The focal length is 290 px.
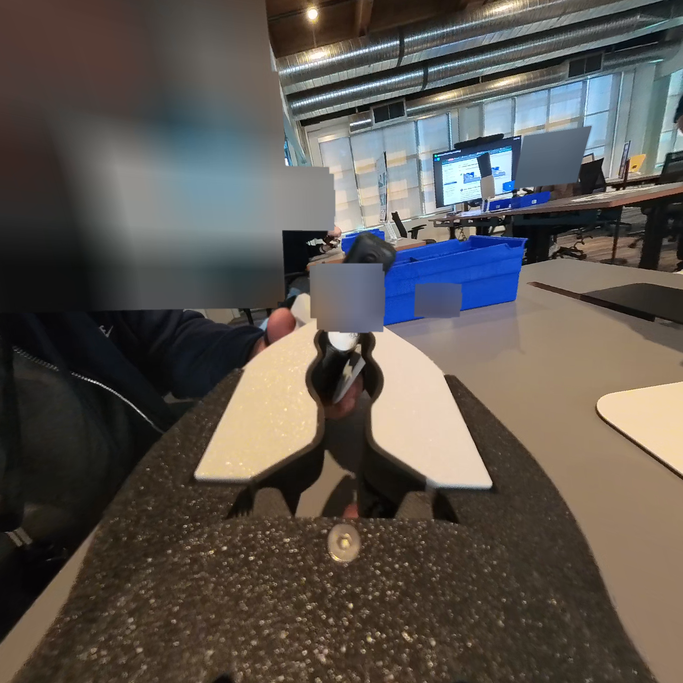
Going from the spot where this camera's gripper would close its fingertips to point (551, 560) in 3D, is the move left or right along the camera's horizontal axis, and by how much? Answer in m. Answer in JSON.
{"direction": "right", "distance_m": 0.037}

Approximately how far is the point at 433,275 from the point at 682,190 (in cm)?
225.5

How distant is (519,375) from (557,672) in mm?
304

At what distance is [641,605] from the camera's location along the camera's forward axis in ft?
0.412

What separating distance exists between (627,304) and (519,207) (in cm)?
303.4

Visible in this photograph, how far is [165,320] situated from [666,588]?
18.45 inches

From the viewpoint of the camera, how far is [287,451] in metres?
0.069

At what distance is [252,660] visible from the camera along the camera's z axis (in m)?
0.038

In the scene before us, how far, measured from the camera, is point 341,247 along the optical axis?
208.7 cm

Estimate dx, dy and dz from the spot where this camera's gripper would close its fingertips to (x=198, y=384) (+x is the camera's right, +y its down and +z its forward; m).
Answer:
(-0.189, 0.065, 0.231)

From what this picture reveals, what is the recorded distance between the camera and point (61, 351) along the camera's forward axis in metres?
0.261

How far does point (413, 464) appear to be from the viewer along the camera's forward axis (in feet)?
0.221

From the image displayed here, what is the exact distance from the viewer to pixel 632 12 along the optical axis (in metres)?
3.901

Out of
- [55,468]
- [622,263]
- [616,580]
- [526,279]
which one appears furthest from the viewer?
[622,263]

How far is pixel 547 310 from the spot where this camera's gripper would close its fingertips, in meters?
0.433

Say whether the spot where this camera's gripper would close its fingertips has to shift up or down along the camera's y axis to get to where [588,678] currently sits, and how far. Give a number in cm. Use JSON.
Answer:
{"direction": "down", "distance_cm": 5.3}

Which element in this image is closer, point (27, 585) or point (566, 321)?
point (27, 585)

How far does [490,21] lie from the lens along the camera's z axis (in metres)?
3.547

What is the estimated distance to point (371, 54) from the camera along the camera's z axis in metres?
3.673

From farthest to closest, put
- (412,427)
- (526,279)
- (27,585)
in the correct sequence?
(526,279)
(27,585)
(412,427)

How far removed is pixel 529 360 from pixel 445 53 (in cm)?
547.0

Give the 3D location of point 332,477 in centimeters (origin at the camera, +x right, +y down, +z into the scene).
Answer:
(-0.7, 10.7, 22.5)

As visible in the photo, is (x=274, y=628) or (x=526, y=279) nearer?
(x=274, y=628)

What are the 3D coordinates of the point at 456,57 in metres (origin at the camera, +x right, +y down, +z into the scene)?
(1.672, -4.140, 4.176)

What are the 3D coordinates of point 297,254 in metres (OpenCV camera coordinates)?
(-0.283, -0.561, 1.847)

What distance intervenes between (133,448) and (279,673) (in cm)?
33.8

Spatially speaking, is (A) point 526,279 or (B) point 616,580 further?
(A) point 526,279
